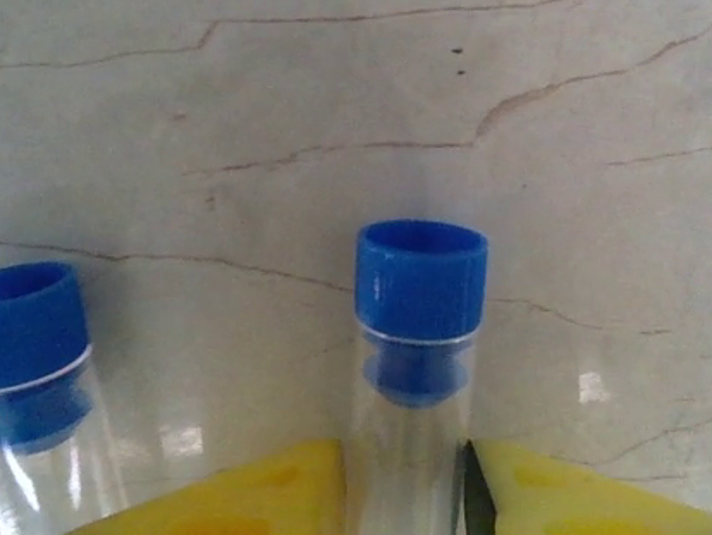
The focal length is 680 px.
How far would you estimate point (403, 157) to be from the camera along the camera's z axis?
0.08 m

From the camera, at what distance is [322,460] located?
0.278 feet

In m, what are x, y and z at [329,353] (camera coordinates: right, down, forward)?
(-0.003, 0.011, 0.092)

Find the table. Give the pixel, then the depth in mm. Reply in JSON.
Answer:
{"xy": [576, 11], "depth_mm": 77}

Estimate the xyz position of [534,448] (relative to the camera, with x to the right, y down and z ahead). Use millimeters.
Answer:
(25, 26, 97)

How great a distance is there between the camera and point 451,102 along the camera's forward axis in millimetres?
81

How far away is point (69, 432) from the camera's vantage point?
0.279 feet

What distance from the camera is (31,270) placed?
0.286 feet

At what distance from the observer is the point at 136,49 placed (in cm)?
8.0

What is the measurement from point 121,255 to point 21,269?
0.040 feet

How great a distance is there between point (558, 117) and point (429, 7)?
0.02 metres

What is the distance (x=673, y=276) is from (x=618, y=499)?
0.03m

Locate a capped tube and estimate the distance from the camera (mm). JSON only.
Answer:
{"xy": [422, 277], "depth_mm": 75}

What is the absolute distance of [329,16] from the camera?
78 mm

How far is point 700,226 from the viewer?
0.280 feet
